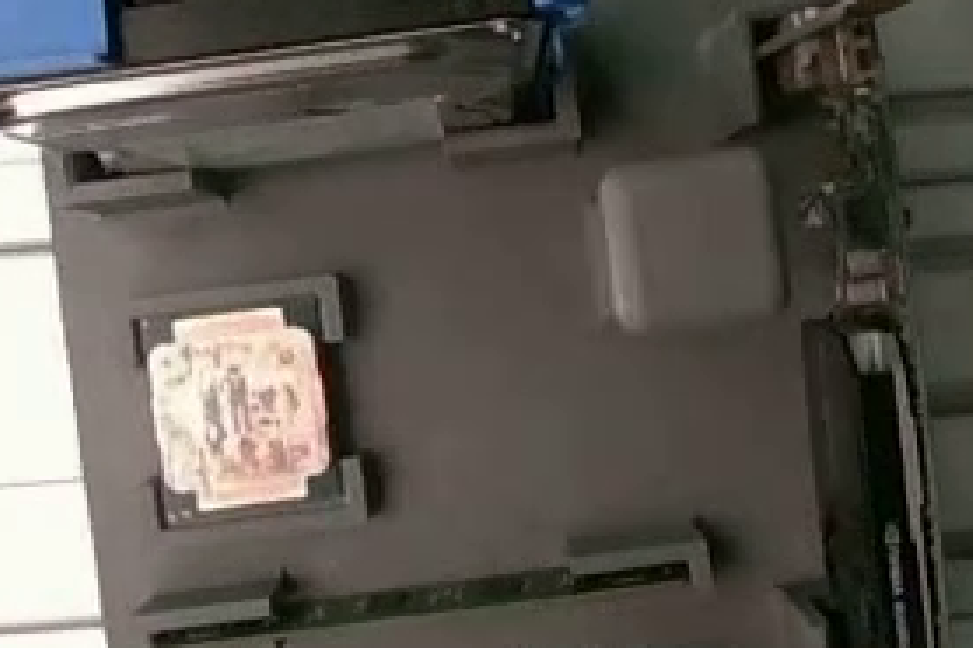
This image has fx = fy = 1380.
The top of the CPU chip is 22 millimeters above the table.
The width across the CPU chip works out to 43 millimeters.
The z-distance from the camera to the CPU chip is 350 millimeters.
